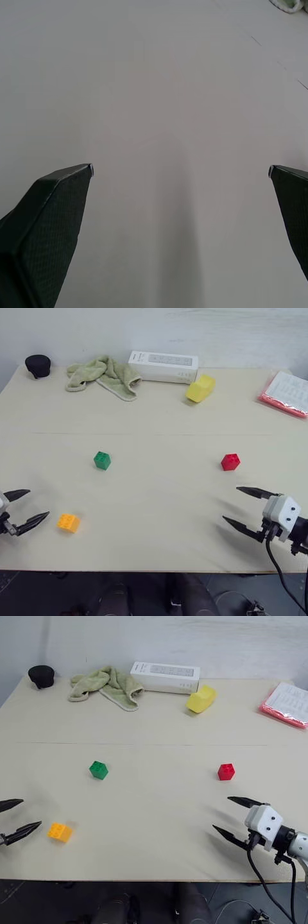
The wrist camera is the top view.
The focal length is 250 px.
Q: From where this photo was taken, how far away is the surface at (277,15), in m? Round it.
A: Maybe 0.45 m.
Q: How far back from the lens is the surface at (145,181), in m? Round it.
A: About 0.15 m from the camera.
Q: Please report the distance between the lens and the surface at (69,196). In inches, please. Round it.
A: About 3 in from the camera.
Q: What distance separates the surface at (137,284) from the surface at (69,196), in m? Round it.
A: About 0.06 m, straight-line.
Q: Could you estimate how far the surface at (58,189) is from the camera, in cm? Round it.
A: It's 7 cm away.
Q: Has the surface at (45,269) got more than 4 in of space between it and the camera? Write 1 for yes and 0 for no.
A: 0
